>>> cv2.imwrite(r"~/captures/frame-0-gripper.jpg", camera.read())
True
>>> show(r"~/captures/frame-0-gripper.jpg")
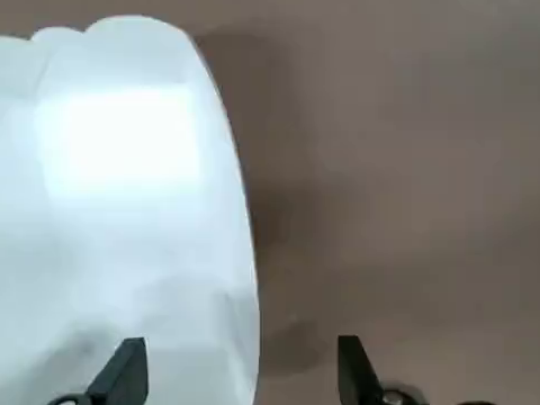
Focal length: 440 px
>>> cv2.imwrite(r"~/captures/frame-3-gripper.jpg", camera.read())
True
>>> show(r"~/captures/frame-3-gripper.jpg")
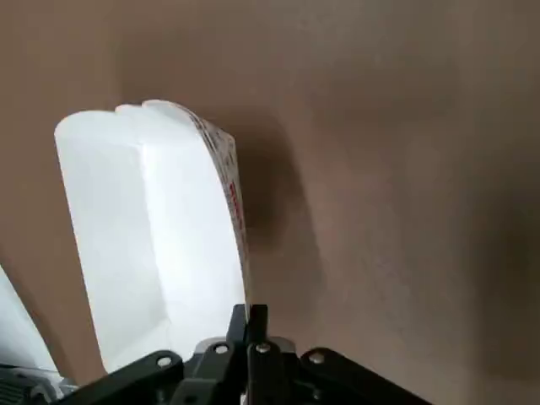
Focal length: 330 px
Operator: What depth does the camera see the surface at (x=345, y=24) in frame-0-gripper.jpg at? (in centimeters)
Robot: 16.3
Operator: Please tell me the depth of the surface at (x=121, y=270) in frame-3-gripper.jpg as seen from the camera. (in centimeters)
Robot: 19.2
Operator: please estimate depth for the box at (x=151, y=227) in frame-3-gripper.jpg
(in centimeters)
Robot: 20.1
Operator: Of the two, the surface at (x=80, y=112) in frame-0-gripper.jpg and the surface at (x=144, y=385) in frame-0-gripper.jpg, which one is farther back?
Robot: surface at (x=80, y=112) in frame-0-gripper.jpg
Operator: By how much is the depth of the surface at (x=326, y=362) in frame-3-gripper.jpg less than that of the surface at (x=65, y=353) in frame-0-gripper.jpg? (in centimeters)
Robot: 7.4
